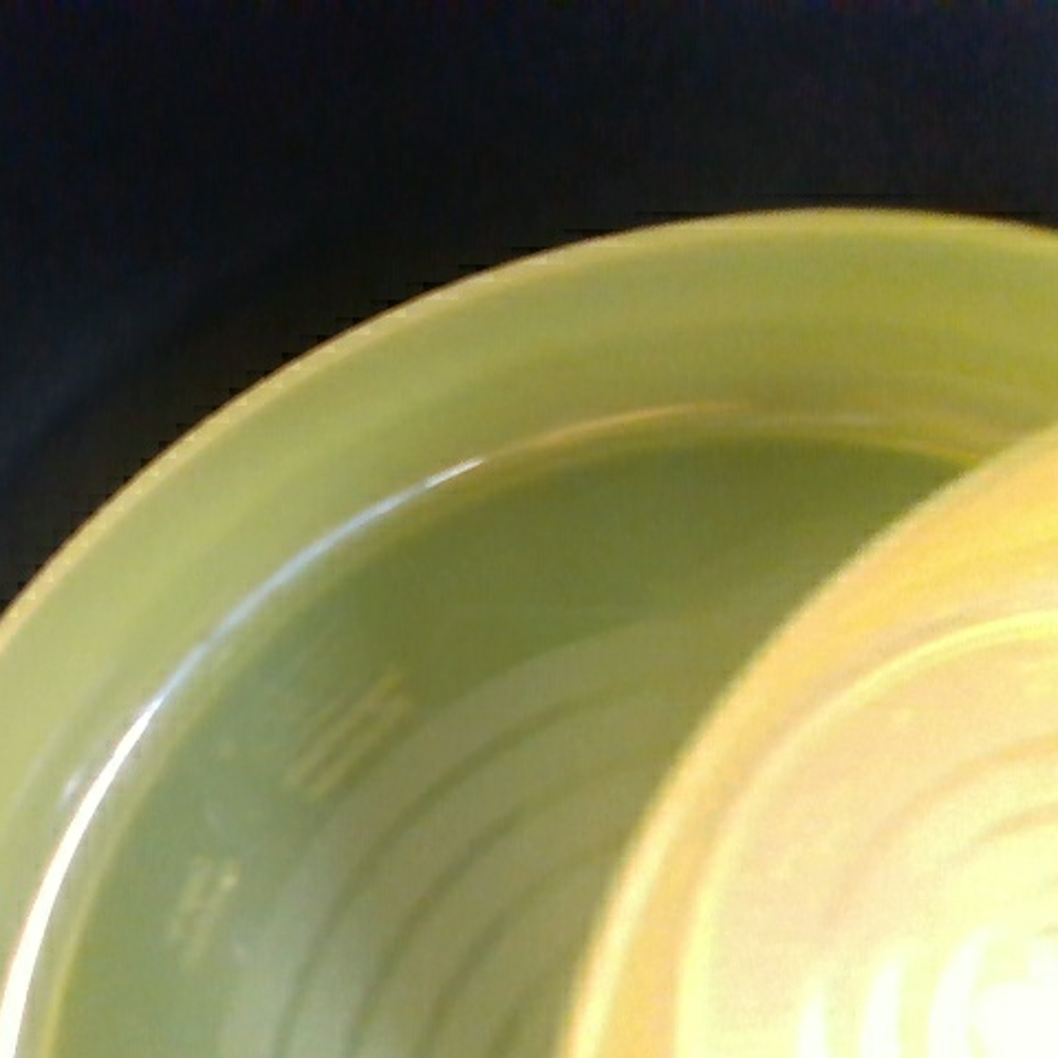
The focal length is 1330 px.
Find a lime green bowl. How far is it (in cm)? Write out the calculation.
Position in the image: (292, 772)
Endpoints: (187, 437), (638, 812)
Span in pixels = √((638 − 187)² + (812 − 437)²) = 587 px
Actual span ≈ 5.9 cm
Depth = focal length × actual span ÷ span in pixels = 1330 × 5.9 ÷ 587 = 13.4 cm
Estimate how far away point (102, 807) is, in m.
0.137
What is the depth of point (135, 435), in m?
0.140
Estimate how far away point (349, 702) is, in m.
0.138
